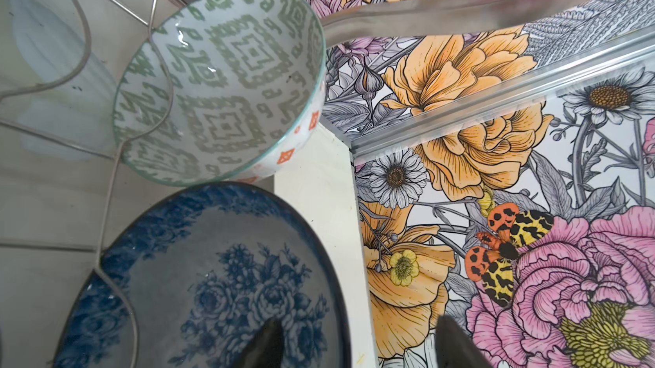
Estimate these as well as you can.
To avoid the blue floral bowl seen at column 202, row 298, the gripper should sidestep right.
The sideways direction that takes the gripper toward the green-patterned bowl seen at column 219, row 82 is left.
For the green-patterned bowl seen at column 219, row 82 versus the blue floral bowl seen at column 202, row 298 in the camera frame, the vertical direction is up.
